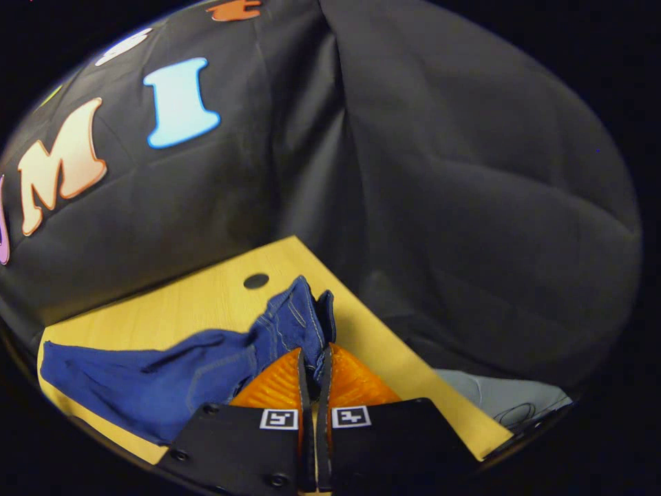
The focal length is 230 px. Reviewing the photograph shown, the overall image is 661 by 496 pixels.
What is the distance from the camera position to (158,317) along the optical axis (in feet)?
1.143

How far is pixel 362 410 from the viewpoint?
60 millimetres

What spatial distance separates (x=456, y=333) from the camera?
2.007 feet

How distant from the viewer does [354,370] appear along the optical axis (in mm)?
99

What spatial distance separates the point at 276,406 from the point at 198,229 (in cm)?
50.8

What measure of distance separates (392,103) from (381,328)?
1.878ft

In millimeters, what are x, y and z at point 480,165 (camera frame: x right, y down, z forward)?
(331, -205, 373)

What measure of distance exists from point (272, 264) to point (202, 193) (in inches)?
10.09

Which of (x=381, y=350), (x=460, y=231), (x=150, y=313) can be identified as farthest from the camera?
(x=460, y=231)

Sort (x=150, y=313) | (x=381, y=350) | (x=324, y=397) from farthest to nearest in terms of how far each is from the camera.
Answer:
(x=150, y=313) > (x=381, y=350) > (x=324, y=397)

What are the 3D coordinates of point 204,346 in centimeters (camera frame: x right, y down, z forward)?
(-19.2, 17.1, 27.1)

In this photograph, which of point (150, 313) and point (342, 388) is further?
point (150, 313)

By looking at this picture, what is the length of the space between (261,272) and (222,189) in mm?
239

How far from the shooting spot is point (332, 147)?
0.572 metres

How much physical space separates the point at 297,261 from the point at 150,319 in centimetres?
38.6

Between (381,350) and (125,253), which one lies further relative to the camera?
(125,253)

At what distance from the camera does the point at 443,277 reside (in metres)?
0.590

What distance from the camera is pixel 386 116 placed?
471 millimetres

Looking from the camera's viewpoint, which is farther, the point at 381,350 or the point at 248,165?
the point at 248,165

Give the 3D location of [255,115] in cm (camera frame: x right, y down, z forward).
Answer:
(-16.7, -35.6, 41.4)

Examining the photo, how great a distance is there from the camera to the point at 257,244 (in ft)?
1.901

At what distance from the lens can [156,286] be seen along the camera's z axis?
45.7cm

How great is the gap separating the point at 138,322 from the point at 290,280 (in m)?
0.381
